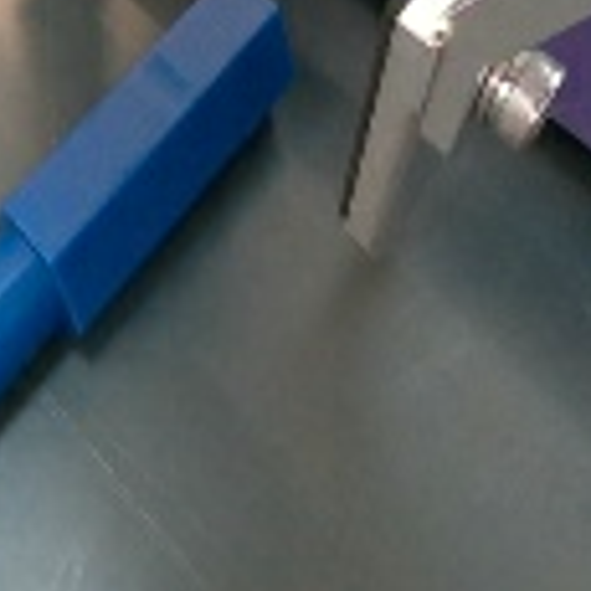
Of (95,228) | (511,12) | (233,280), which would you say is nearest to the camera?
(511,12)

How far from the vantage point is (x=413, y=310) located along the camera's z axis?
0.147 metres

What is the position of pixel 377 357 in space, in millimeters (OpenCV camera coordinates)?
(13, 8, 143)

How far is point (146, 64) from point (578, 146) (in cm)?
8.6

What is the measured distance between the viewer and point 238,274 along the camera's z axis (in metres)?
0.144

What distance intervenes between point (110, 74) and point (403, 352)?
0.225 feet

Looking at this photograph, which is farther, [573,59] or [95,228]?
[573,59]

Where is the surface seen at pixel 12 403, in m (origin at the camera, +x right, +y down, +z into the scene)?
(-0.046, 0.014, 0.129)

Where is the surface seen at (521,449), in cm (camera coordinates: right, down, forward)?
(3.6, 1.8, 14.1)

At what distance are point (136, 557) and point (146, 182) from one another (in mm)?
44

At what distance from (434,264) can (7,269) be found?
76 millimetres

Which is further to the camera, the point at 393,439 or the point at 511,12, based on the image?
the point at 393,439

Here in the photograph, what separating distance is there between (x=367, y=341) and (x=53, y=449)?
55 millimetres

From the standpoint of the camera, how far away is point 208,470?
131 mm

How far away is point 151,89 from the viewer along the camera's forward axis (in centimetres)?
13.1

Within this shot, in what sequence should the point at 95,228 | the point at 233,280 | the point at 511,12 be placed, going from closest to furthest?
the point at 511,12
the point at 95,228
the point at 233,280

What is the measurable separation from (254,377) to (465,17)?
57mm

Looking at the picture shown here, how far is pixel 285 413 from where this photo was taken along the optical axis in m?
0.136

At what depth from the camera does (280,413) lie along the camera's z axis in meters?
0.136

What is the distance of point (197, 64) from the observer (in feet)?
0.439

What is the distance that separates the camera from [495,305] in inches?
5.90

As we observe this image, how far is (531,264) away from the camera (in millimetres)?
154

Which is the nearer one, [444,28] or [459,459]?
[444,28]
